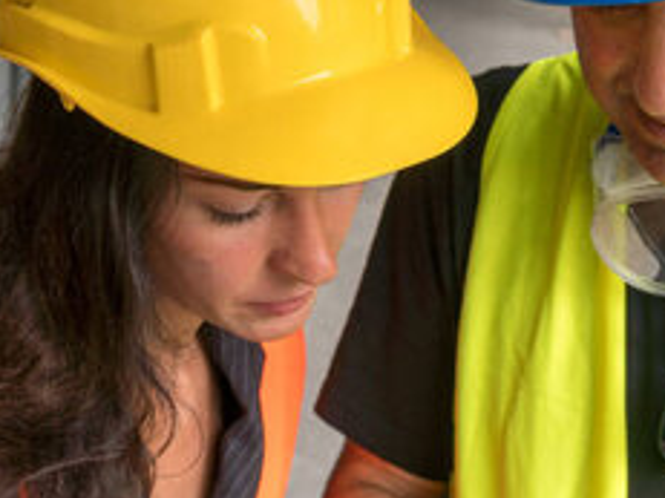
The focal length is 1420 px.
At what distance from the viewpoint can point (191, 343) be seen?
160cm

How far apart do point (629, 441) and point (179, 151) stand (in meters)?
0.53

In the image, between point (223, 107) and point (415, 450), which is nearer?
point (223, 107)

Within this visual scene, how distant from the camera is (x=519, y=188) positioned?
5.03 ft

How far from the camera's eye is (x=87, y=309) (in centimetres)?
139

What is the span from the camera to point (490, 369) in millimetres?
1499

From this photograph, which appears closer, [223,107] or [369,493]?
[223,107]

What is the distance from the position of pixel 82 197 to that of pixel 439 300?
1.39 feet

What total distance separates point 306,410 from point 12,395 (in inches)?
135

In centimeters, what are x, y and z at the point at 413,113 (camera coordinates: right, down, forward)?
(8, -13, 140)

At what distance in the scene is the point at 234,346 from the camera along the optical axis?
5.29 ft

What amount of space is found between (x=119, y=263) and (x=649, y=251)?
53 cm

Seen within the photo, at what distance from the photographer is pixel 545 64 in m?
1.61

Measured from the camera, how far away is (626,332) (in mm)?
1441

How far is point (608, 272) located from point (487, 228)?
0.14 meters

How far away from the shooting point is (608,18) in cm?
129

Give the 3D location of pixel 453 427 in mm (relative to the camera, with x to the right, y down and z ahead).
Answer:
(136, 201, 1597)

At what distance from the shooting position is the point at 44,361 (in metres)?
1.36

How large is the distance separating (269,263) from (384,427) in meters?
0.32

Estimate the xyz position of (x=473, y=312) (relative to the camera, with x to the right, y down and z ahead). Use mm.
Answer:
(150, 67, 1507)
